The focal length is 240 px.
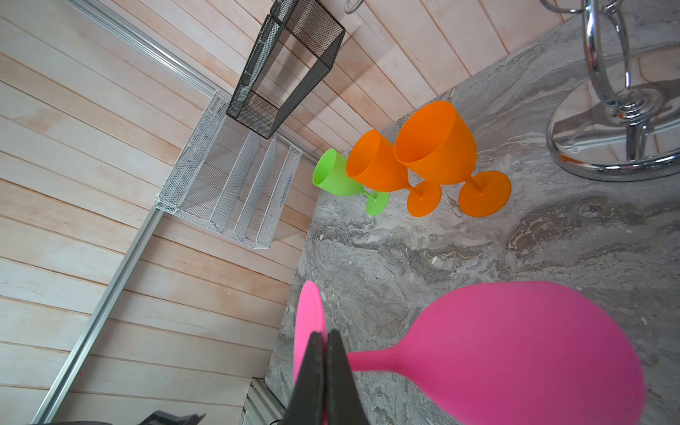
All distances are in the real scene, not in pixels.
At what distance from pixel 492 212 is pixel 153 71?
0.909 m

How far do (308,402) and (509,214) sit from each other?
0.381 metres

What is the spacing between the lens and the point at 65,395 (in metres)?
0.511

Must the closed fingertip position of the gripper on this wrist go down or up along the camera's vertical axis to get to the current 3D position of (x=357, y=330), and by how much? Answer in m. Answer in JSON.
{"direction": "down", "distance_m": 0.176}

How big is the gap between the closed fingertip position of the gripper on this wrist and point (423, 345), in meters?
0.068

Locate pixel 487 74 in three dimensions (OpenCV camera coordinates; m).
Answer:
(0.321, -0.245, 0.463)

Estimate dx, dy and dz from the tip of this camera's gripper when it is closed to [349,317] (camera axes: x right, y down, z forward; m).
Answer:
(0.055, 0.166, 0.408)

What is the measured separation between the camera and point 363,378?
1.364ft

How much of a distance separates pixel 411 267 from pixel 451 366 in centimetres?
32.4

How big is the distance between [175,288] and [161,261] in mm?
78

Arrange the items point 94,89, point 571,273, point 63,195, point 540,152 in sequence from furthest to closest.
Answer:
point 94,89
point 63,195
point 540,152
point 571,273

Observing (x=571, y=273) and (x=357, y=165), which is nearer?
(x=571, y=273)

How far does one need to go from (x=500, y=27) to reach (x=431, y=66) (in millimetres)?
128

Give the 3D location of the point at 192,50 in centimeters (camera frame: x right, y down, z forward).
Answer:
(-37.2, -42.4, 68.0)

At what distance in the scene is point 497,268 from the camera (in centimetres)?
31.9

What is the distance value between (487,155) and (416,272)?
0.220 metres

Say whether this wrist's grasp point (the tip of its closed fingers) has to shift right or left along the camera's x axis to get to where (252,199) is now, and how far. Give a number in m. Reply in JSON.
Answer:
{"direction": "left", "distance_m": 0.206}

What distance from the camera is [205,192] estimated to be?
0.702 meters

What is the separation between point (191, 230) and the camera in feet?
2.287

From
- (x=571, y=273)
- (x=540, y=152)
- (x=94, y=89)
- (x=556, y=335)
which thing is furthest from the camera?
(x=94, y=89)

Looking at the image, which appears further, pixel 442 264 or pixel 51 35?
pixel 51 35

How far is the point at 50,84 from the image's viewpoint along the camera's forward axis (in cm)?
57.7

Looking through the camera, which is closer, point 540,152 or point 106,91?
point 540,152

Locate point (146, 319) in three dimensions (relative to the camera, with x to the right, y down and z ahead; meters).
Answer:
(-0.454, 0.268, 0.610)

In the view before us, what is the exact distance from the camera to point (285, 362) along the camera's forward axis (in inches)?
24.55

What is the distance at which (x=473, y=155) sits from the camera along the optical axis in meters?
0.297

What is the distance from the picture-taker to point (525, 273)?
29.2 cm
